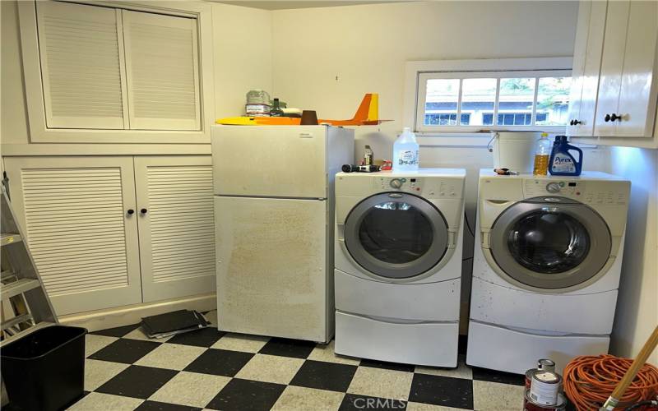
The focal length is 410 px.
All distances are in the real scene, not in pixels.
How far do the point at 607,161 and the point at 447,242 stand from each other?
1123 mm

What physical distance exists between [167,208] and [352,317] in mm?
1408

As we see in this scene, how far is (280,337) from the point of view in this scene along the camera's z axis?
2.47 metres

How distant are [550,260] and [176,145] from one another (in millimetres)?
2249

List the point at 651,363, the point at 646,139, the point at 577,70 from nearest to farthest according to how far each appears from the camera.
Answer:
the point at 646,139 < the point at 651,363 < the point at 577,70

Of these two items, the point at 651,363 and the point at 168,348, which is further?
the point at 168,348

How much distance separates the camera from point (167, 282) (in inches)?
110

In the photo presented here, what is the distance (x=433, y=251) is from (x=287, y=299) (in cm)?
90

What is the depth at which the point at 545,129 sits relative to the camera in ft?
8.45

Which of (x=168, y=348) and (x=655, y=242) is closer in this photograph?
(x=655, y=242)

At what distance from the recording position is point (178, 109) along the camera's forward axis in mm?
2697

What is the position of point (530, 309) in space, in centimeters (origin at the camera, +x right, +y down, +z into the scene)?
(96, 50, 199)

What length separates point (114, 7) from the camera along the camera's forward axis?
2449 mm

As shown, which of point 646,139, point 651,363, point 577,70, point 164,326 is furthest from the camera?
point 164,326

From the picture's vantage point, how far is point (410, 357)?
2.19m

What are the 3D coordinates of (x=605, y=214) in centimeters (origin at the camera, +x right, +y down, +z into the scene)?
(124, 4, 185)

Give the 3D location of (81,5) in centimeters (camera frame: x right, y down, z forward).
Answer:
(-142, -115, 238)

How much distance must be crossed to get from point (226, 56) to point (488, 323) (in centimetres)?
229

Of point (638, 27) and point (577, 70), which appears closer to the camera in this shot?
point (638, 27)

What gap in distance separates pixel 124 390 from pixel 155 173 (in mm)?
1283

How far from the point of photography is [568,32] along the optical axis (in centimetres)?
246

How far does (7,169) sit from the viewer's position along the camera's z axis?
2.32 meters

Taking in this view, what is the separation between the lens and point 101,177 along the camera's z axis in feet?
8.30
